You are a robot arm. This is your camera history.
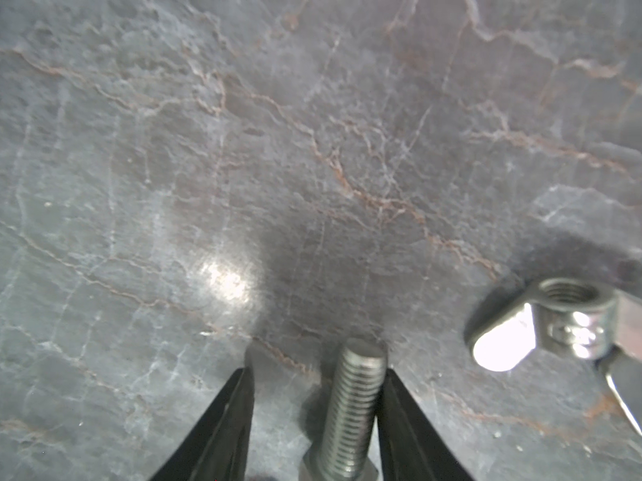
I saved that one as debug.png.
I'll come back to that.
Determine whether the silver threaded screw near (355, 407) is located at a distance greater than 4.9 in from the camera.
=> Nope.
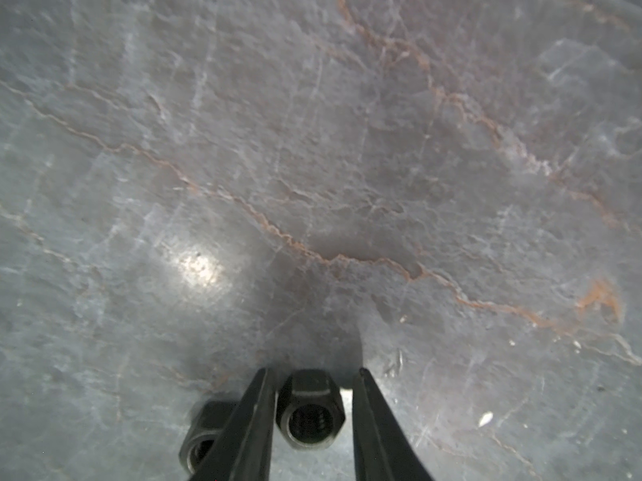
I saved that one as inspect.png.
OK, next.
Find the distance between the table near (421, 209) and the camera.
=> 3.5 in, roughly.
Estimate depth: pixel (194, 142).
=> 3.1 in or so.
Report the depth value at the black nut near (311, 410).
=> That's 3.7 in.
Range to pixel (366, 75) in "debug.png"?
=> About 3.0 in.
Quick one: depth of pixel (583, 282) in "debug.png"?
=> Pixel (583, 282) in "debug.png" sits about 3.3 in away.
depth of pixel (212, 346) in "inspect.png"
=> Close to 3.7 in.
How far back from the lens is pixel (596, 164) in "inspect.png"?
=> Depth: 3.6 in.
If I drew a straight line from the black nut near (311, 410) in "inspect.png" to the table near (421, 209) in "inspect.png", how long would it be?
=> Close to 2.9 in.
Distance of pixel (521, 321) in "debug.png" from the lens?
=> The camera is 3.4 in from pixel (521, 321) in "debug.png".
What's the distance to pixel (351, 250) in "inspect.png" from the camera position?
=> About 3.5 in.
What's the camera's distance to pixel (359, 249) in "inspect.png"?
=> 3.5 in or so.
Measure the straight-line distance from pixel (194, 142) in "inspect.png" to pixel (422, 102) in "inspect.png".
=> It comes to 2.7 in.
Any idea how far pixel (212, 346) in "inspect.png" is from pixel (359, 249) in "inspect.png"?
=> ~2.4 in
